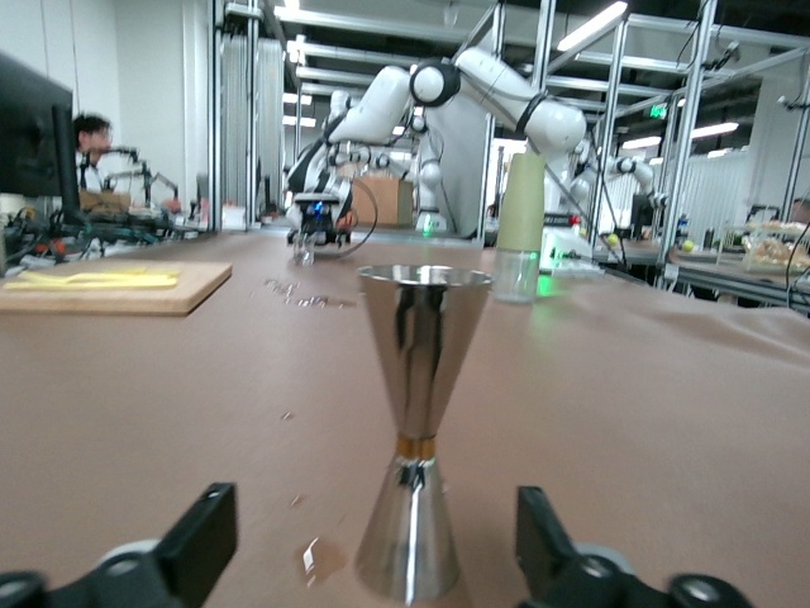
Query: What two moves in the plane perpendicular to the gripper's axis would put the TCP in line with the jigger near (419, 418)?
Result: Right 1.4 cm; up 2.2 cm.
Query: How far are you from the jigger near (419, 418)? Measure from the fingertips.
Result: 2.9 cm.
